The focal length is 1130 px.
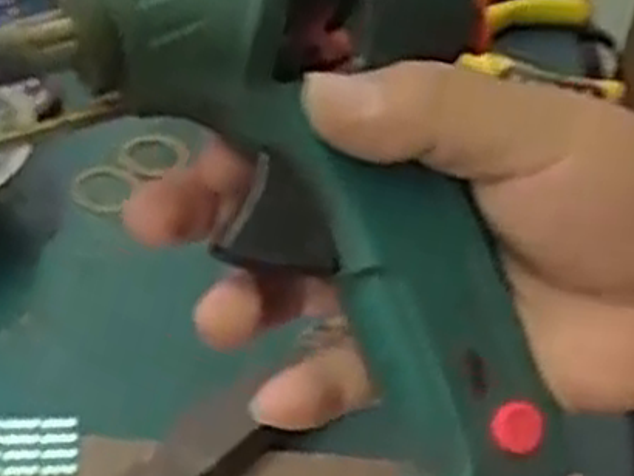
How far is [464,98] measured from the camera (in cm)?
25.2

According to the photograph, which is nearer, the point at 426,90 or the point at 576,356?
the point at 426,90

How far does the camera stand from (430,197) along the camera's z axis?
261 millimetres

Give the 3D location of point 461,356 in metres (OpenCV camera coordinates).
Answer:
(0.032, 0.027, 0.261)

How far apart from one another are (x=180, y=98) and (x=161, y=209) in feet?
0.105

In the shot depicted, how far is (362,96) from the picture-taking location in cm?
24.3

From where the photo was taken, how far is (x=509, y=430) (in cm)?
25.9

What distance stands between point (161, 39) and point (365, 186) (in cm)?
5.5

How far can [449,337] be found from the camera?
0.260 metres

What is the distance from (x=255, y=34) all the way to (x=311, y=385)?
7.7 cm

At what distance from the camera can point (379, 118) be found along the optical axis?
0.244 metres

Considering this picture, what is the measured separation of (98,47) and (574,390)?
0.450 feet

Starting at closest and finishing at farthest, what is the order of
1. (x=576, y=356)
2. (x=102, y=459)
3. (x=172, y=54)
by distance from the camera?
1. (x=172, y=54)
2. (x=576, y=356)
3. (x=102, y=459)

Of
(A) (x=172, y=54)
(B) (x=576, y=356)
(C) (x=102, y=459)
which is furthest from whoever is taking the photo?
(C) (x=102, y=459)

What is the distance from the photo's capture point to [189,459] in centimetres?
36.2

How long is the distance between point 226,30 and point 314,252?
52 mm

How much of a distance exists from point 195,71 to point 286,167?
2.9 centimetres

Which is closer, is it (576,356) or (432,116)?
(432,116)

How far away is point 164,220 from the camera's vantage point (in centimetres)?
27.1

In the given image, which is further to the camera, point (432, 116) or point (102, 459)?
point (102, 459)

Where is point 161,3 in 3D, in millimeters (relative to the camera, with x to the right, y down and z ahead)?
(-33, -49, 240)

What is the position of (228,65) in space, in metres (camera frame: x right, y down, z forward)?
(-0.019, -0.037, 0.246)

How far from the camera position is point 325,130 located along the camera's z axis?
0.812ft
